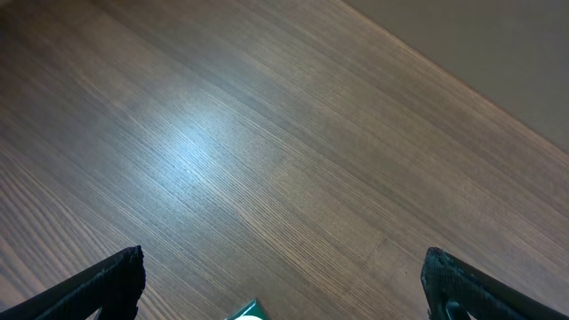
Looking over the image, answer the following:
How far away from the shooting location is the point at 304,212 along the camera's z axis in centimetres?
37.2

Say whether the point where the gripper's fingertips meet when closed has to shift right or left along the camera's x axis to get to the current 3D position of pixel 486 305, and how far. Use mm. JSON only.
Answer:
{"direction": "right", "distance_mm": 48}

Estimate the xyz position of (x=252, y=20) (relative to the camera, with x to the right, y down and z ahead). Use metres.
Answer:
(-0.053, -0.226, 0.465)

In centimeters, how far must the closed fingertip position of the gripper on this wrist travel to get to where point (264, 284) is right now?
27.1

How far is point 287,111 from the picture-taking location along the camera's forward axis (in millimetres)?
417

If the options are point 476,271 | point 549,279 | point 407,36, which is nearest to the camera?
point 476,271

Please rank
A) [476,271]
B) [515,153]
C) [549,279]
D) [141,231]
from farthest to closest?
1. [515,153]
2. [549,279]
3. [141,231]
4. [476,271]

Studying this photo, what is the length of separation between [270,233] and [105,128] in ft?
0.858

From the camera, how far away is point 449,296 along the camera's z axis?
0.081 metres

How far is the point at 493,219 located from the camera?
1.281 feet

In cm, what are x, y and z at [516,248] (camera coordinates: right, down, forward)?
(30.9, 11.7, 38.0)

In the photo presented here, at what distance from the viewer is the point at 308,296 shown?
340 millimetres

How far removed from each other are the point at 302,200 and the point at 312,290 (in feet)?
0.356

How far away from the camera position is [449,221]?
38.4cm

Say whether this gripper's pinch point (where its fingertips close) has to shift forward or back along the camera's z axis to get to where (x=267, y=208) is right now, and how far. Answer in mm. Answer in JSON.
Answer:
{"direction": "forward", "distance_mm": 274}

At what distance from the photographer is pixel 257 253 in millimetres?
351

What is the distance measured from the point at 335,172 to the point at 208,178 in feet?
0.555

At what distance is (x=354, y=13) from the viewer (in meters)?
0.487

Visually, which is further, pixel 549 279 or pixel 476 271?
pixel 549 279

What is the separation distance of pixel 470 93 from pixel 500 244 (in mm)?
229

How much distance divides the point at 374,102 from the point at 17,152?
0.488 metres

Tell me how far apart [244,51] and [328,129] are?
0.178 m

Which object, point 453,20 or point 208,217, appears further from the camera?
point 453,20

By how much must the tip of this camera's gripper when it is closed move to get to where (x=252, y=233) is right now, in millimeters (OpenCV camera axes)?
(-40, 56, 263)

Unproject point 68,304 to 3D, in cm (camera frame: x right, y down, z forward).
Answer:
(-4.8, 3.2, 6.3)

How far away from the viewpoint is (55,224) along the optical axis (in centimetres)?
34.1
